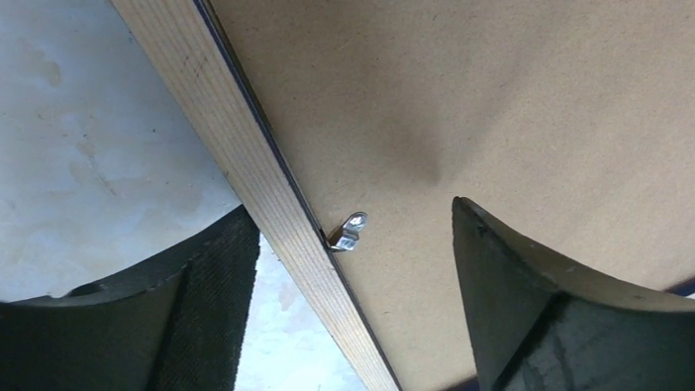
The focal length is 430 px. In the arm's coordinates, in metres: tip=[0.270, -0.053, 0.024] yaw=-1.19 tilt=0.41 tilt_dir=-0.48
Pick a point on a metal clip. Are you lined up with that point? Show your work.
Metal clip: pixel (345, 235)
Spot straight below the gripper: (351, 198)
Offset right in the image ≈ -0.003 m
Offset up in the image ≈ -0.017 m
Image right, in the arm's axes = (cos(yaw), sin(yaw)) = (cos(-1.19), sin(-1.19)) = (0.372, -0.928)
Image up, in the arm's axes = (-sin(yaw), cos(yaw)) = (0.928, 0.372)
Move = offset right · image right + offset up · image up = -0.003 · (0.372, -0.928) + (-0.017) · (0.928, 0.372) = (-0.017, -0.004) m
New position = tip + move = (0.270, -0.053) + (-0.017, -0.004) = (0.253, -0.057) m
Length of the move = √((-0.017)² + (-0.004)²) = 0.017 m
Lined up (within 0.02 m)? 0.017 < 0.02, so yes
